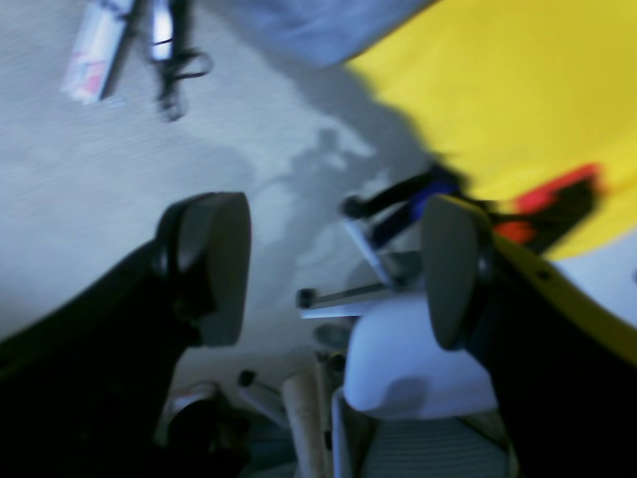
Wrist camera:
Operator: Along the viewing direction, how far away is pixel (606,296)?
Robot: 0.259 m
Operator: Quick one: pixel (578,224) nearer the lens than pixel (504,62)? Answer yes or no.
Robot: no
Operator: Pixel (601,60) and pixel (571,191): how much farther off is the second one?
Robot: 0.032 m
